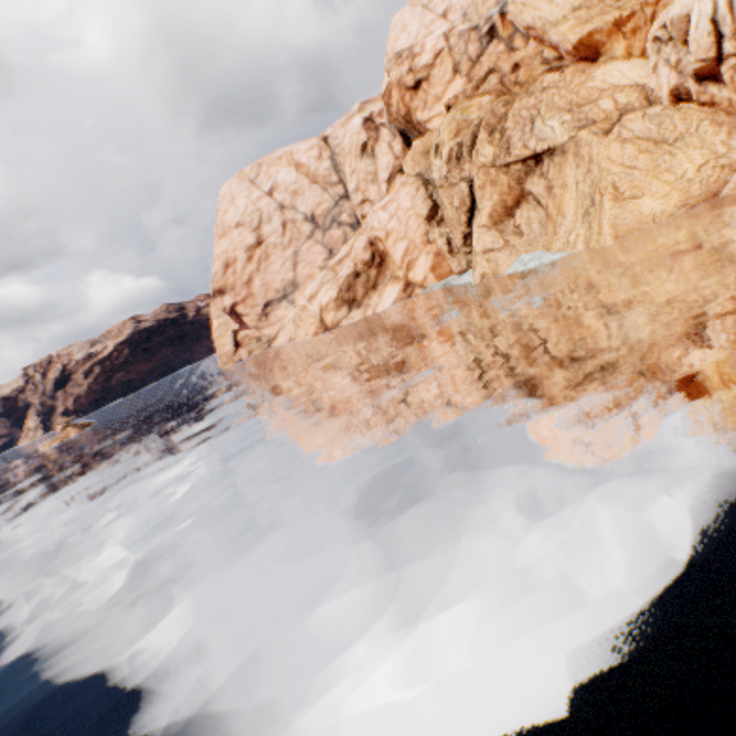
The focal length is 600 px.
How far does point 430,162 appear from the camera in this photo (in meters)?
56.5

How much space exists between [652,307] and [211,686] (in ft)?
59.3

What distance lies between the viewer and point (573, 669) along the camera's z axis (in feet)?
26.9

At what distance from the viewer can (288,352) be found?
65.8 m

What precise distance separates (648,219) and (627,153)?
6108 millimetres

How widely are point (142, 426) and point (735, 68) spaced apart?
58.5 metres

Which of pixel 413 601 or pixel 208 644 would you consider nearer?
pixel 413 601

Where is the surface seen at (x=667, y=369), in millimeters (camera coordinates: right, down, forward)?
(7937, 28, 15575)

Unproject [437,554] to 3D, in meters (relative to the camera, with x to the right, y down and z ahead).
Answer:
(1.45, 3.77, 12.57)

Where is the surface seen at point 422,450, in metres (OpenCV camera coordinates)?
(1.71, 2.48, 18.55)

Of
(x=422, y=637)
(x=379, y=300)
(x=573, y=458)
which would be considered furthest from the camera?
(x=379, y=300)

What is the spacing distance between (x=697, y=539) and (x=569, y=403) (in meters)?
7.51

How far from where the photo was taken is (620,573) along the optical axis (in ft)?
30.9

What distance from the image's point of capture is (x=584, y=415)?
1541cm

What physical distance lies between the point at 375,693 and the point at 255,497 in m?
13.1

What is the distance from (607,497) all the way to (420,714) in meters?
5.21

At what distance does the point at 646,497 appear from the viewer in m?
10.8

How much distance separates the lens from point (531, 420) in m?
16.7

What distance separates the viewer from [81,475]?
48.0 meters

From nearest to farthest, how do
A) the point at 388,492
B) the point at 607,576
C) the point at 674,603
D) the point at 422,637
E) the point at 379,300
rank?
the point at 674,603, the point at 607,576, the point at 422,637, the point at 388,492, the point at 379,300

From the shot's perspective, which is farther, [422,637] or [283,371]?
[283,371]

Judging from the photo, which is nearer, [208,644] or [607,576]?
[607,576]

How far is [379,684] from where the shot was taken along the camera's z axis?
9783 millimetres
